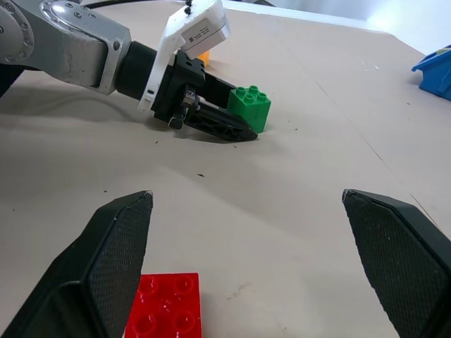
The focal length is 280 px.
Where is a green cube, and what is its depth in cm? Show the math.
Position in the image: (249, 103)
Edges: (231, 90), (266, 117)
Size in the image = √((266 − 231)² + (117 − 90)²) = 44 px
Real size ≈ 4.4 cm
Distance = focal length × real size ÷ size in the image = 280 × 4.4 ÷ 44 = 28.0 cm
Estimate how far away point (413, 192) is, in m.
0.255
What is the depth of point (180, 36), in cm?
21.5
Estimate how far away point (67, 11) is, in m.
0.208
